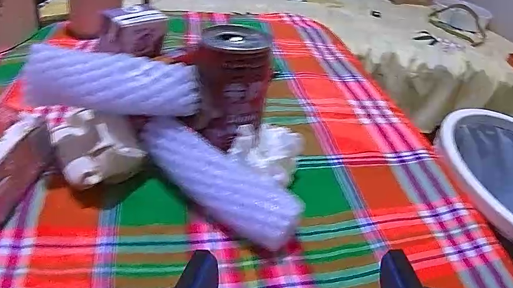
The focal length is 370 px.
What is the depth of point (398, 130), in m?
0.329
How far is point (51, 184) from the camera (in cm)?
19.6
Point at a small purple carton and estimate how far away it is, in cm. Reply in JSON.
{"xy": [133, 30], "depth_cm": 25.3}
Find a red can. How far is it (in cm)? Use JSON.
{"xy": [232, 56], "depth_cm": 20.5}
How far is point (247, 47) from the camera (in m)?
0.209
